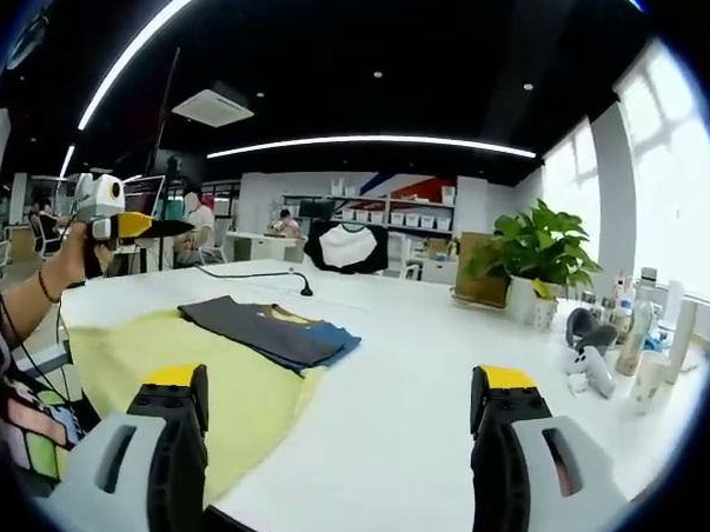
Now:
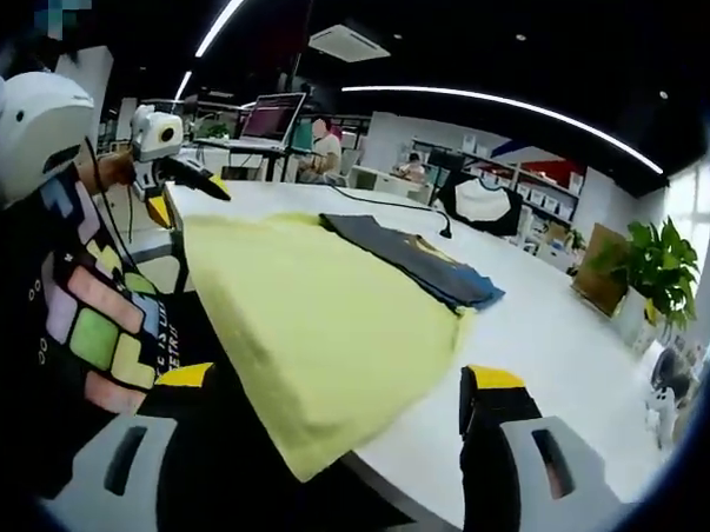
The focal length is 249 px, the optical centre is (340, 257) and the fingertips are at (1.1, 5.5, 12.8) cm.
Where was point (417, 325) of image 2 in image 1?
[260, 398]
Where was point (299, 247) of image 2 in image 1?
[160, 346]
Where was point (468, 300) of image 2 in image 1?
[311, 361]
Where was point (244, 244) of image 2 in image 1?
[117, 351]
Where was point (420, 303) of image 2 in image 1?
[266, 375]
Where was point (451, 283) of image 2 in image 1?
[298, 347]
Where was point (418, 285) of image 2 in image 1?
[266, 358]
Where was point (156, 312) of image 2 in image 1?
[71, 421]
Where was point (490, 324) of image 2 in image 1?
[342, 375]
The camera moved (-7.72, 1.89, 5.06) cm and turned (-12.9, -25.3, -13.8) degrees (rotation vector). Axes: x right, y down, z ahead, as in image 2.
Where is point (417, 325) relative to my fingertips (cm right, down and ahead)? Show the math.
Match in image 1: (260, 398)
Lens distortion: too large to triangulate
Depth ≈ 23.0 cm
Right of the camera ≈ 7.6 cm
Down from the camera ≈ 6.7 cm
Offset = (right, down, depth) − fingertips = (7.6, 6.7, 23.0) − (1.1, 5.5, 12.8) = (6.5, 1.2, 10.2) cm
Would closing now pinch that exact spot? no
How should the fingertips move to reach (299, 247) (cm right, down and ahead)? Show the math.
Match in image 1: (160, 346)
Lens distortion: too large to triangulate
Depth ≈ 33.9 cm
Right of the camera = (x − centre x) × depth ÷ focal length = (299 − 340) × 33.9 ÷ 249 = -5.6 cm
Down from the camera = (y − centre y) × depth ÷ focal length = (247 − 257) × 33.9 ÷ 249 = -1.4 cm
Offset = (right, down, depth) − fingertips = (-5.6, -1.4, 33.9) − (1.1, 5.5, 12.8) = (-6.7, -6.9, 21.1) cm
Would closing now pinch that exact spot? no
